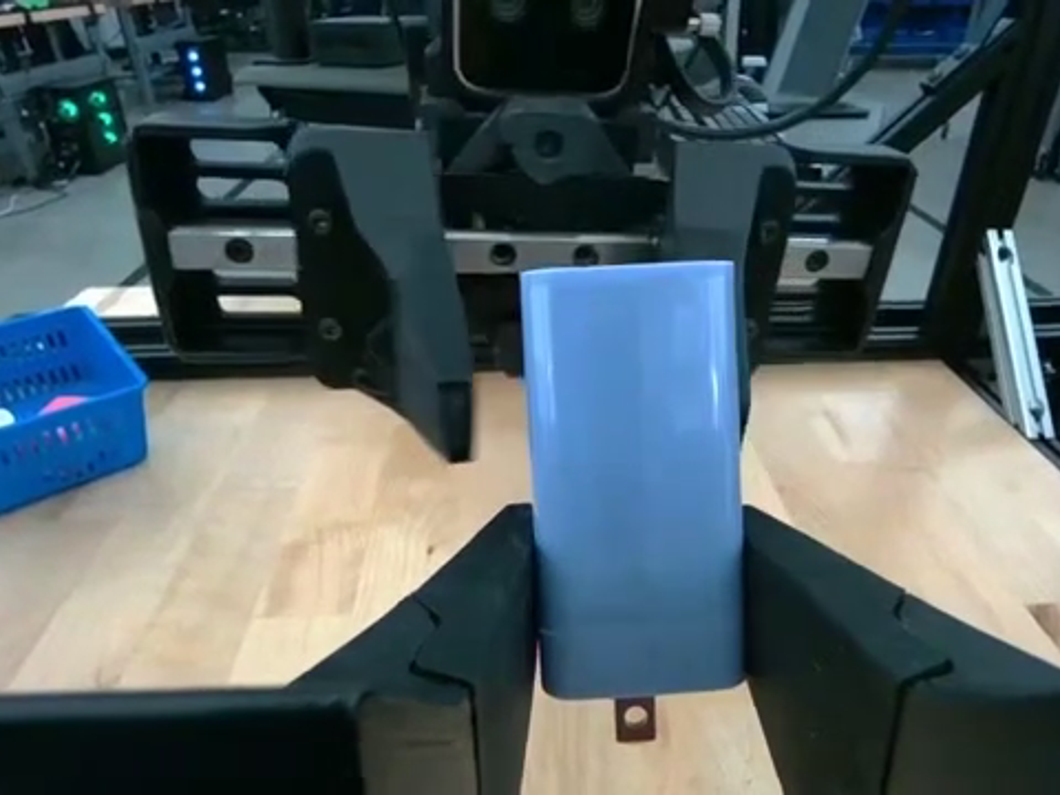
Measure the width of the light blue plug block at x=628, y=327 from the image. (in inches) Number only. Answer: 1.0
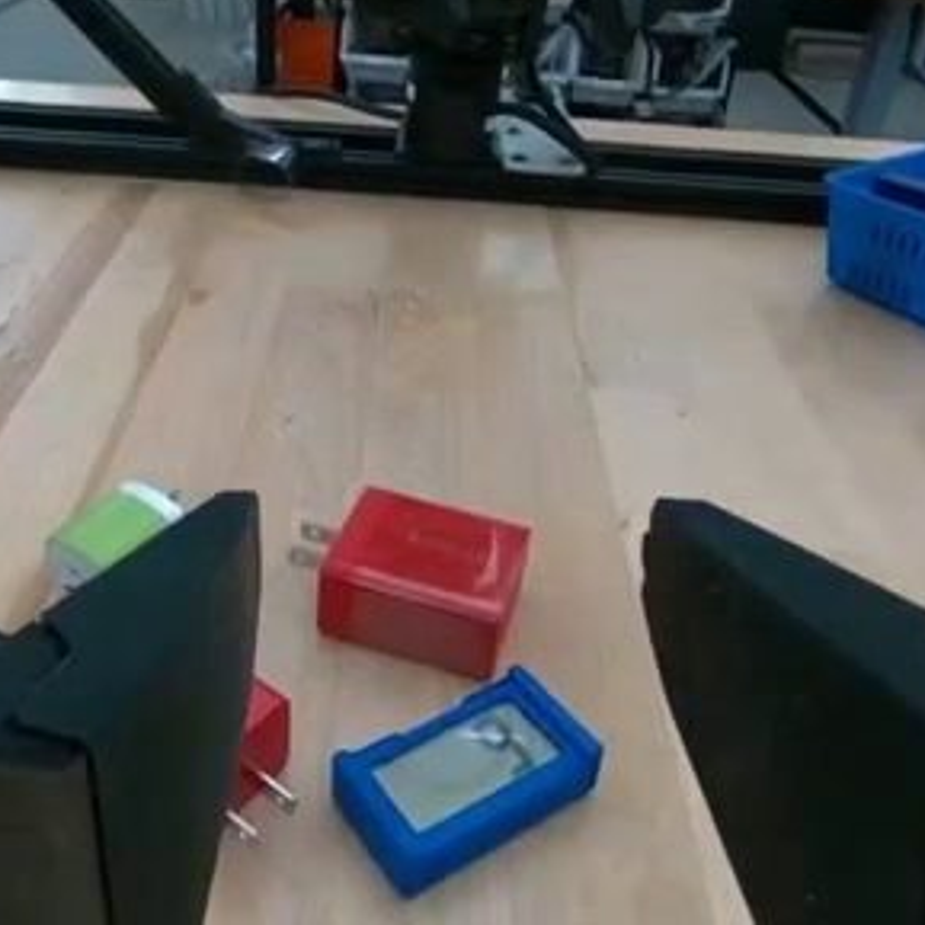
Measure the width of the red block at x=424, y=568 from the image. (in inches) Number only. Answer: 2.2
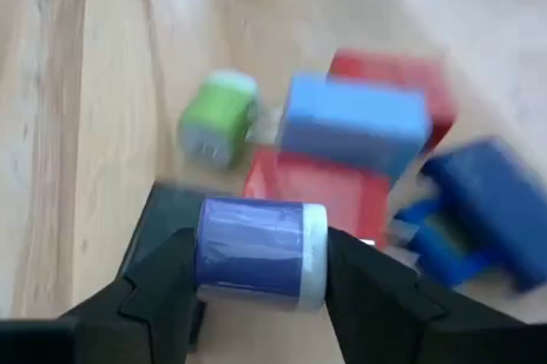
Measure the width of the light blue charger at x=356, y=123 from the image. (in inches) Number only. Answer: 1.4
